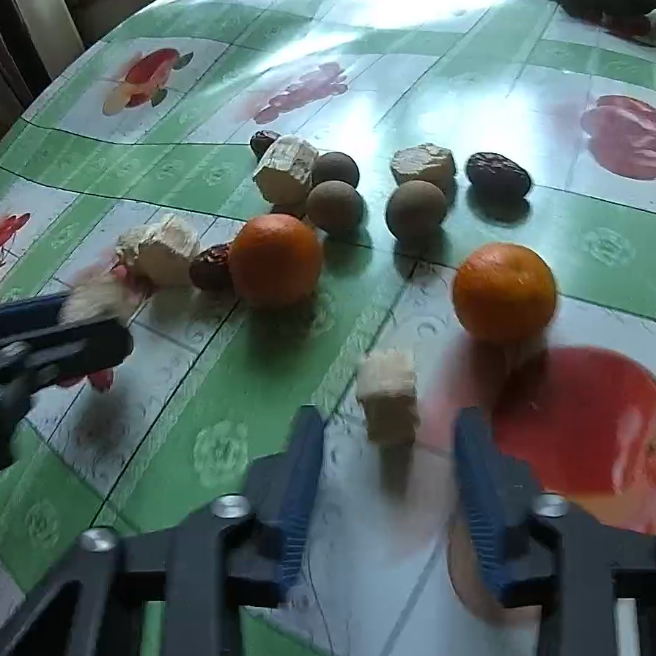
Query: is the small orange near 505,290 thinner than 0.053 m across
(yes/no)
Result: yes
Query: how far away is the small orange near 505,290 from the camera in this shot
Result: Depth: 0.128 m.
